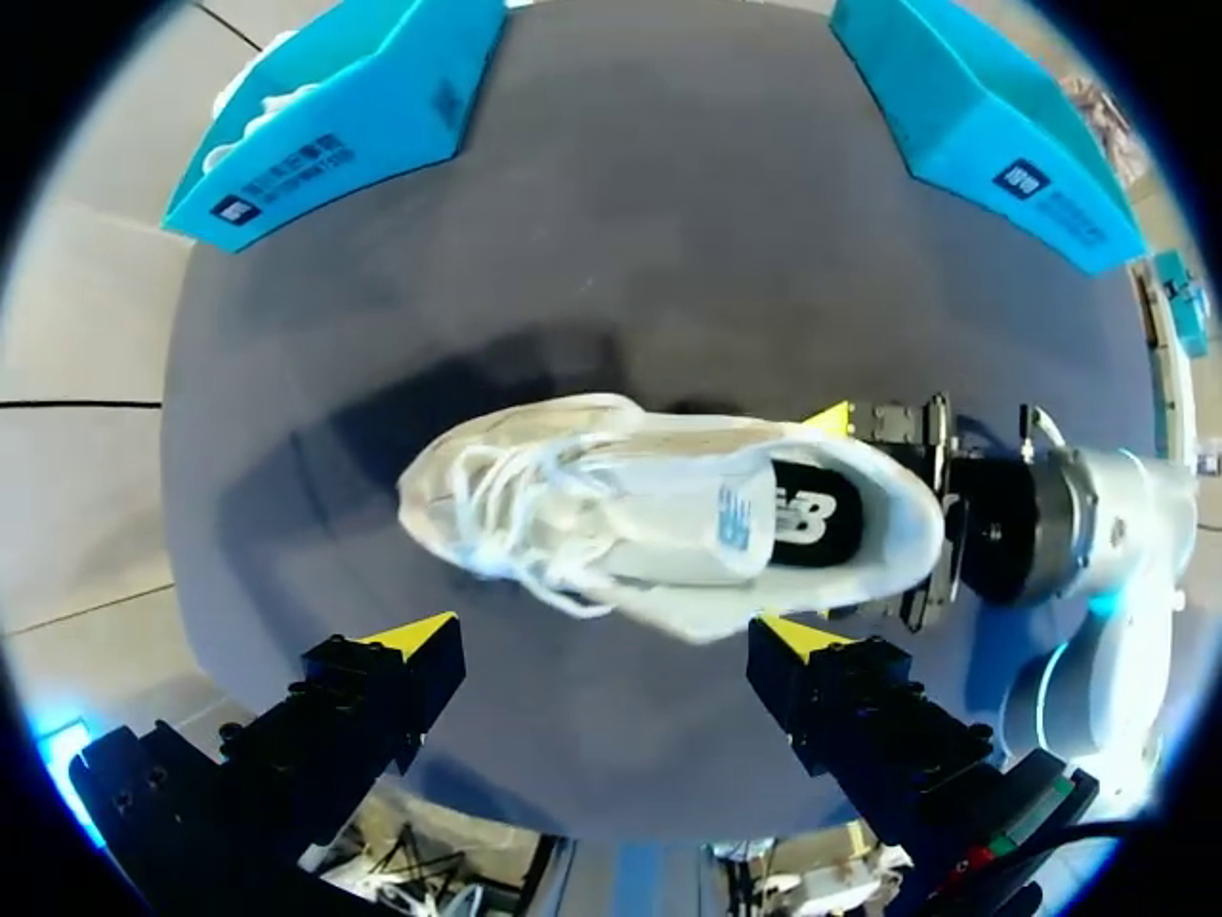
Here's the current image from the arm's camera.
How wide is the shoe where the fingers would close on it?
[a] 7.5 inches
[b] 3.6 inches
b
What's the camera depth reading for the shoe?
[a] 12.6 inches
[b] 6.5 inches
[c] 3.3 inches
b
